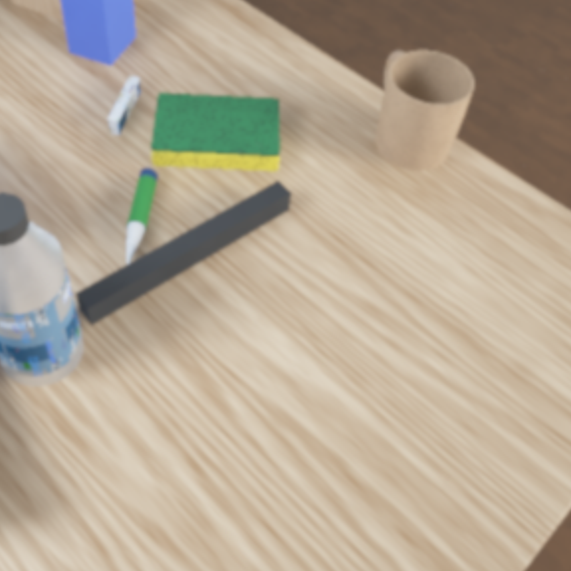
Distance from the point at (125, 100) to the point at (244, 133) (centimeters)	11.9
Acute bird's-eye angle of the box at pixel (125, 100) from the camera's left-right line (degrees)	79
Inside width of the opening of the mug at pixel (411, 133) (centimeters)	6.9
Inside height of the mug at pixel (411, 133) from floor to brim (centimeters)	7.5
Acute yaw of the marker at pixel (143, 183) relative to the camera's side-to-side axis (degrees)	86
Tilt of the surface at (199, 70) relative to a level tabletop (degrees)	0
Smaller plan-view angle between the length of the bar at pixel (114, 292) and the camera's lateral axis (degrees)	40
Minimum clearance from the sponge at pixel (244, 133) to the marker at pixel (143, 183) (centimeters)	1.5
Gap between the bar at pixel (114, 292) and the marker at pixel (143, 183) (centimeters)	0.9
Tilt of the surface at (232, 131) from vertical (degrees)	90
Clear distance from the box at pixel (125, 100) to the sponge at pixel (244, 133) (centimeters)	2.6
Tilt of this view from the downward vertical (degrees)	36
